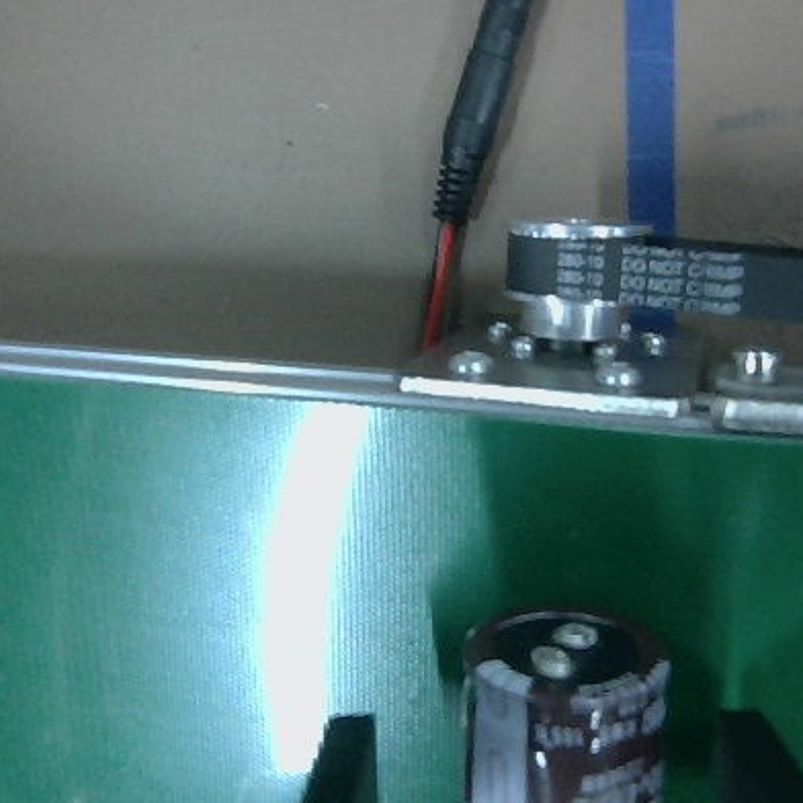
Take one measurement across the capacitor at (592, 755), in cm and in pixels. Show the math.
Physical span ≈ 2.9 cm
Endpoints: (468, 755), (662, 755)
Span in the image = 662 − 468 = 194 px
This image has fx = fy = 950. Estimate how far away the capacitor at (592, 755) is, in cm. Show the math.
Depth = focal length × physical span / span in the image = 950 × 2.9 / 194 = 14.2 cm
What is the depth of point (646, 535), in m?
0.151
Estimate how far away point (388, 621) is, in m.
0.166
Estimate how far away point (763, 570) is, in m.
0.148
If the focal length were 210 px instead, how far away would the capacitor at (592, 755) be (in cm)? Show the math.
Depth = focal length × physical span / span in the image = 210 × 2.9 / 194 = 3.1 cm
